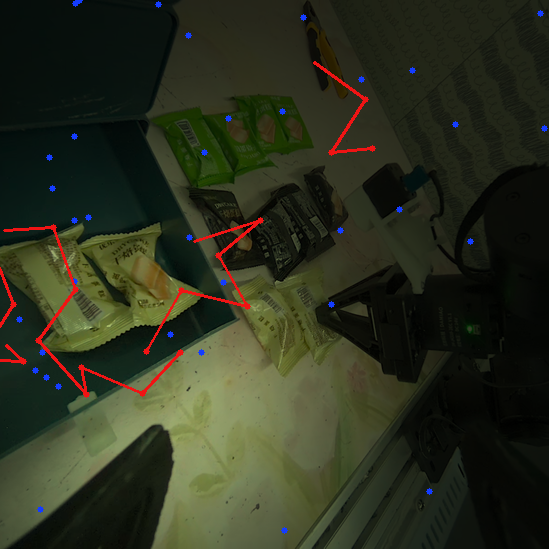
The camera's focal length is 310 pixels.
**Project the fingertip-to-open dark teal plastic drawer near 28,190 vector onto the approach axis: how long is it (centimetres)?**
15.4 cm.

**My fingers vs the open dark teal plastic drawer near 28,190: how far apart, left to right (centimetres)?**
20.4 cm left.

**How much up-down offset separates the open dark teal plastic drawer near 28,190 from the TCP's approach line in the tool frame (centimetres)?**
3.6 cm up.

